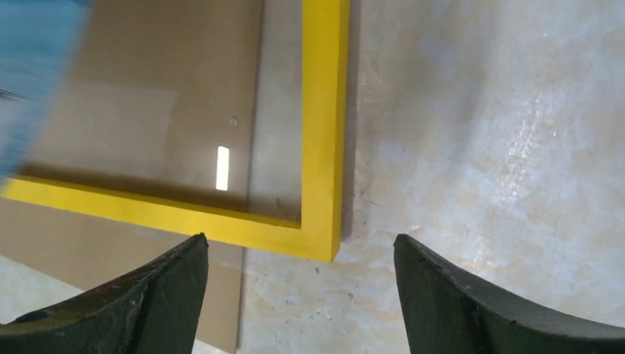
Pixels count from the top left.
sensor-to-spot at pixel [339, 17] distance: 0.192 m.
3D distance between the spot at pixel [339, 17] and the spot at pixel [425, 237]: 0.137 m.
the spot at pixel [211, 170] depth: 0.272 m.
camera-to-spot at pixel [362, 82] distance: 0.220 m.
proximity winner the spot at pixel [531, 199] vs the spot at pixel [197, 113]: The spot at pixel [531, 199].
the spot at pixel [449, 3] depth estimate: 0.193 m.
